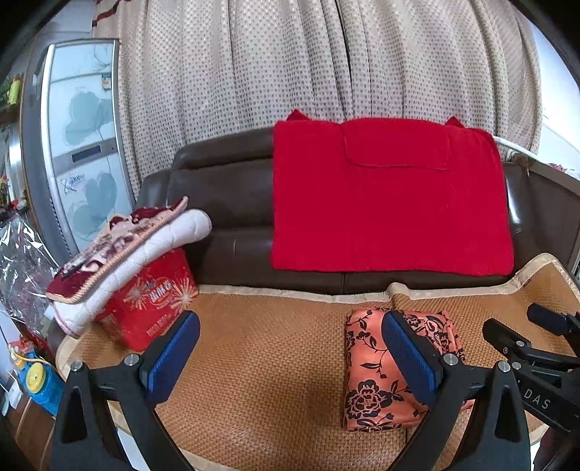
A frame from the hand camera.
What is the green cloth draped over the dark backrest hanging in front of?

The cloth draped over the dark backrest is red, not green, and it hangs in front of that backrest.

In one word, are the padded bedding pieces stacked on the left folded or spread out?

Folded

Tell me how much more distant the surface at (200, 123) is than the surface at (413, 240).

The surface at (200, 123) is 11.1 inches farther back.

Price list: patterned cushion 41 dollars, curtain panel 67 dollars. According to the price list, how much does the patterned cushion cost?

41 dollars

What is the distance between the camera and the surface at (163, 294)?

It's 21.4 inches away.

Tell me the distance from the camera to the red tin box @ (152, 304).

It's about 19.8 inches away.

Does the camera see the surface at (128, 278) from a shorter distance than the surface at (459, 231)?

yes

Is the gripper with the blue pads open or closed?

It is open

